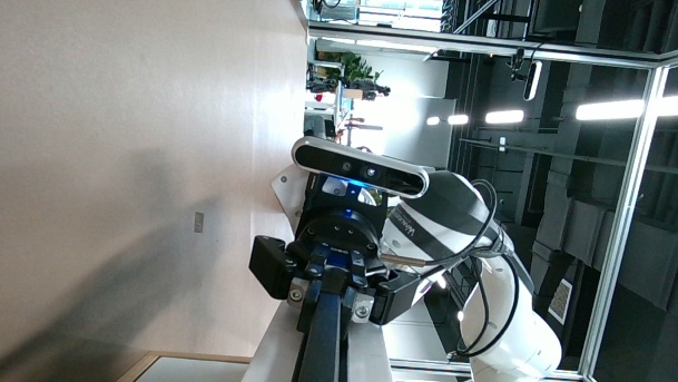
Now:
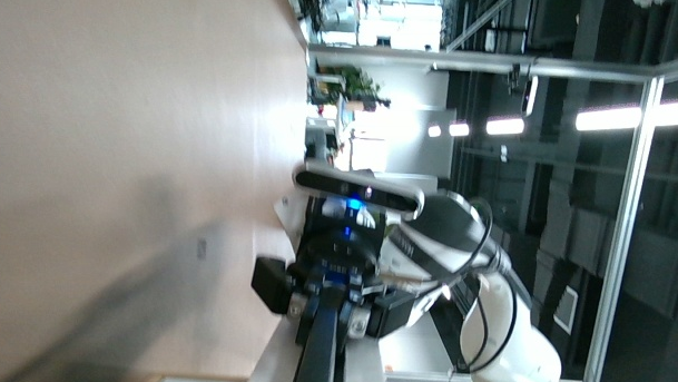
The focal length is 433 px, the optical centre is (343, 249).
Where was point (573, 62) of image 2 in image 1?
[577, 49]
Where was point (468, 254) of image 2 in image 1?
[471, 235]
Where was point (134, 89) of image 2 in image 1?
[130, 44]
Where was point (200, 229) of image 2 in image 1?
[197, 206]
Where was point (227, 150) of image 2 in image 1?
[226, 123]
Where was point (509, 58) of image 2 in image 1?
[512, 42]
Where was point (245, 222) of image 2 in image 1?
[243, 199]
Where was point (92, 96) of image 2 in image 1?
[85, 44]
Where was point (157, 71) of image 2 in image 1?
[155, 28]
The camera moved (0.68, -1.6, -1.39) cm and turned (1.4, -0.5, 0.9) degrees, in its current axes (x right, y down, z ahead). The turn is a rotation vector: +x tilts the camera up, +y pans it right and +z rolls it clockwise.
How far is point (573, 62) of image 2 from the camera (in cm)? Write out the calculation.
In image 1: (577, 49)
Lens distortion: small
Corrected for the turn = (577, 49) rotated by (-1.4, 0.5, -0.9) degrees = (576, 57)
Shift in y = 57 - 62 = -5 px, too small to triangulate
Depth by eye ≈ 140.9 cm
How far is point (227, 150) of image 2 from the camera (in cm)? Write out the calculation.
In image 1: (226, 123)
Lens distortion: small
Corrected for the turn = (226, 123) rotated by (-1.4, 0.5, -0.9) degrees = (229, 136)
Shift in y = 136 - 150 = -14 px
Pixels from centre = 136 - 249 = -113 px
Depth = (focal length * move down - pixels from centre * move ahead) / shift = (433 * (-1.6) - (-113) * (-1.39)) / (-14) = (-692.8 - 157.07) / (-14) = -849.87 / (-14) = 60.7 cm
